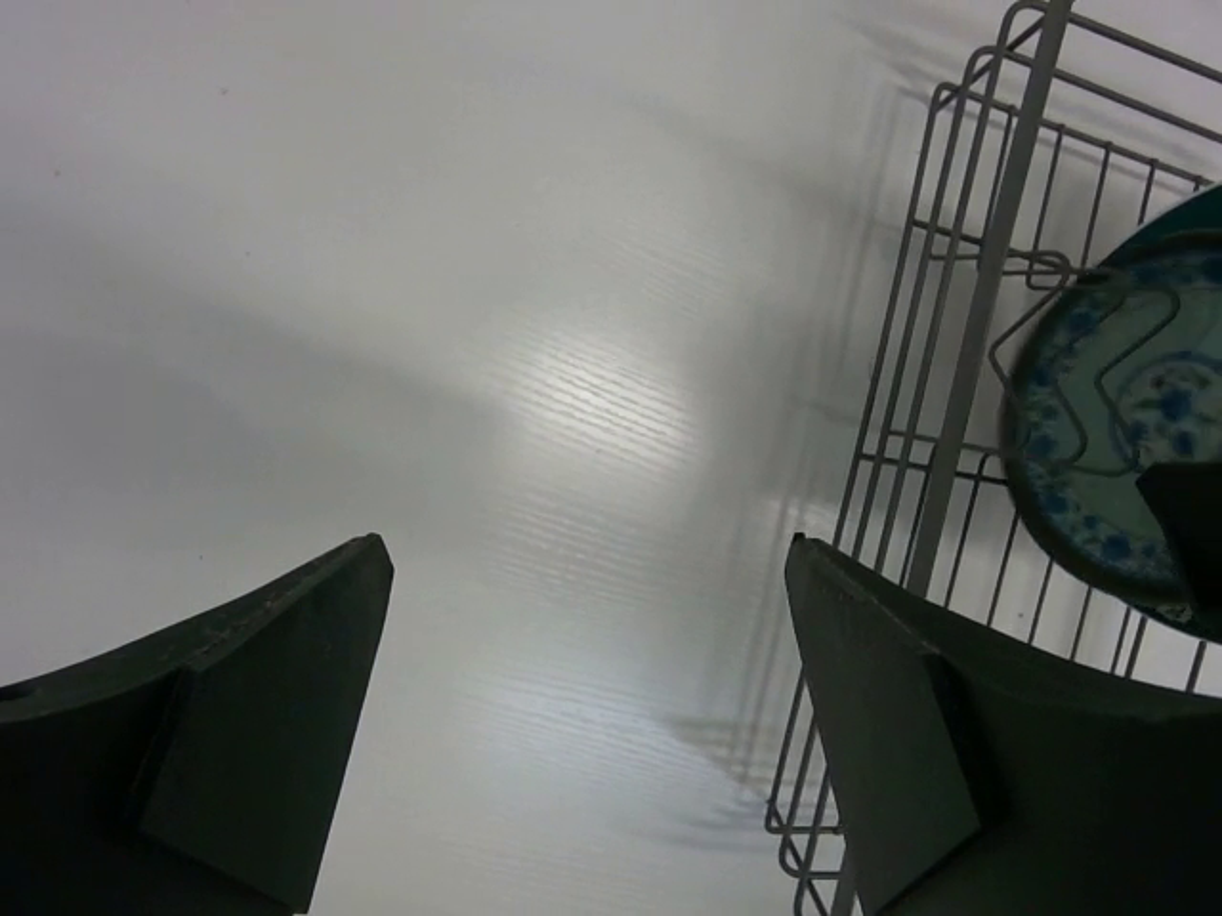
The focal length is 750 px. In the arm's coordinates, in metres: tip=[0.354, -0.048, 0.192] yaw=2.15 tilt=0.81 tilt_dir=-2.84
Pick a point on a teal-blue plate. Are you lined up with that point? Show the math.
Teal-blue plate: pixel (1117, 428)
Where the gripper would land if lowered straight down: (481, 463)
Gap right in the picture ≈ 0.283 m
Gap up in the picture ≈ 0.013 m
Picture right, in the arm's axes = (cos(yaw), sin(yaw)) = (cos(2.15), sin(2.15)) = (-0.547, 0.837)
Picture up, in the arm's axes = (-sin(yaw), cos(yaw)) = (-0.837, -0.547)
Move = gap right * picture right + gap up * picture up = 0.283 * (-0.547, 0.837) + 0.013 * (-0.837, -0.547) = (-0.166, 0.230) m
Goal = tip + move = (0.354, -0.048) + (-0.166, 0.230) = (0.188, 0.182) m
Length of the move = sqrt((-0.166)^2 + 0.230^2) = 0.284 m
Lined up (within 0.02 m)? 0.284 >= 0.02, so no
